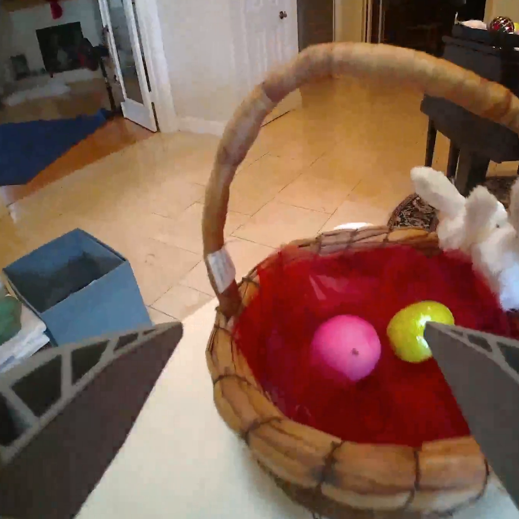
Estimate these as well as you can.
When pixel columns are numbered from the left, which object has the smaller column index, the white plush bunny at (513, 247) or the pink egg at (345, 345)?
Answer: the pink egg
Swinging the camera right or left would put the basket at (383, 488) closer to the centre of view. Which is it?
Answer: right
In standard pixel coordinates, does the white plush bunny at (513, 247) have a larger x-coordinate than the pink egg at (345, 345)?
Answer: yes
